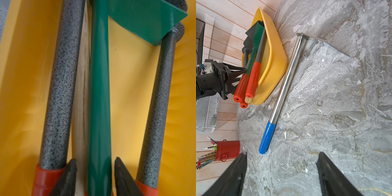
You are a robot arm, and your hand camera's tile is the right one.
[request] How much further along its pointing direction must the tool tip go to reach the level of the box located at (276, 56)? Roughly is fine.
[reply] Approx. 26 centimetres.
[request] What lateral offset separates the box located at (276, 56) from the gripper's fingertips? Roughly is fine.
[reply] Left 2 centimetres.
